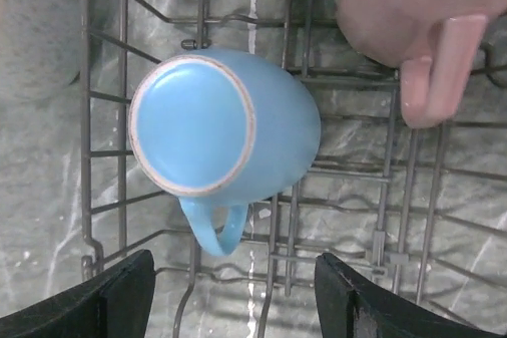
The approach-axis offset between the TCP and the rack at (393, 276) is 2.1 inches.
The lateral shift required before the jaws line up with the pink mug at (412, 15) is 2.7 inches to the right.
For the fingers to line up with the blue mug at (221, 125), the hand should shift 0.3 inches to the left.
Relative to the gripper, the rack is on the right.
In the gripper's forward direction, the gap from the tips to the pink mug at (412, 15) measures 3.2 inches.
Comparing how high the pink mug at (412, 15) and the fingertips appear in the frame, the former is higher.
